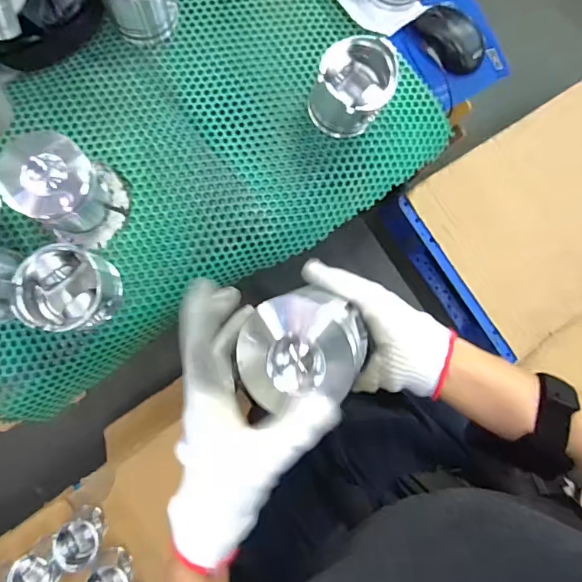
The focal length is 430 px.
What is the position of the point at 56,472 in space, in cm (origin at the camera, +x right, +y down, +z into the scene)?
(-79.1, 60.1, 144.9)

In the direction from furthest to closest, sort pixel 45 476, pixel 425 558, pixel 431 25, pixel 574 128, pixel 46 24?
1. pixel 45 476
2. pixel 574 128
3. pixel 431 25
4. pixel 46 24
5. pixel 425 558

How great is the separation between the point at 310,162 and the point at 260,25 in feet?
0.691

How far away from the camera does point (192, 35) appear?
0.562 meters

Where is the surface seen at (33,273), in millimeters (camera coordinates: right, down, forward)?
(-277, -20, 443)

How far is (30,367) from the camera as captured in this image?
0.511 metres

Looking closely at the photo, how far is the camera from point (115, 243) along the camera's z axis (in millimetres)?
529

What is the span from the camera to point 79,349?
0.528m

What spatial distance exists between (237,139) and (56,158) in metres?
0.231

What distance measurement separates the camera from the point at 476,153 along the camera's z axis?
52.90 inches

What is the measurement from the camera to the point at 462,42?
614 millimetres

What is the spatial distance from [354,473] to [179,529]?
0.184 m

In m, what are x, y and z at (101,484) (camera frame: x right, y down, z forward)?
(-0.452, 0.454, 1.039)

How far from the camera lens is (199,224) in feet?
1.788

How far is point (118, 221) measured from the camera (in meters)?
0.543

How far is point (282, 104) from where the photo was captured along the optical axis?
1.877 feet

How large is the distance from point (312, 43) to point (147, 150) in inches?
10.80

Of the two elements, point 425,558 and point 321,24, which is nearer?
point 425,558

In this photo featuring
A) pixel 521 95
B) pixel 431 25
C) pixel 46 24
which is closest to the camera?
pixel 46 24

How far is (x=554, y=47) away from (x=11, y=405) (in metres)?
1.842

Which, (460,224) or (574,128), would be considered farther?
(460,224)

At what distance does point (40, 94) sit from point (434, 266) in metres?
1.148

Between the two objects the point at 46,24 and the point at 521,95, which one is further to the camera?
the point at 521,95
